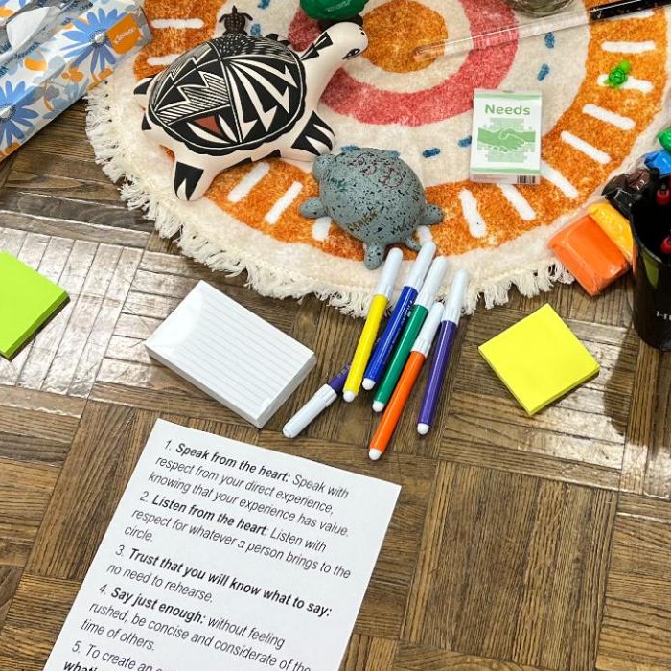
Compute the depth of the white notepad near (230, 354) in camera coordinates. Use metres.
Depth: 1.342m.
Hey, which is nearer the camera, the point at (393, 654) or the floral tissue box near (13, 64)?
It looks like the point at (393, 654) is nearer.
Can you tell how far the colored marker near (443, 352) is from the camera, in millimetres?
Around 1343mm.
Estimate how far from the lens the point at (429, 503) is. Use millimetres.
Around 1300mm.
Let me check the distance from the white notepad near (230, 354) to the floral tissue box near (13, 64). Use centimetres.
Just about 34.0cm.
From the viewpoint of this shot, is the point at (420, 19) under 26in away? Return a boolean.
false
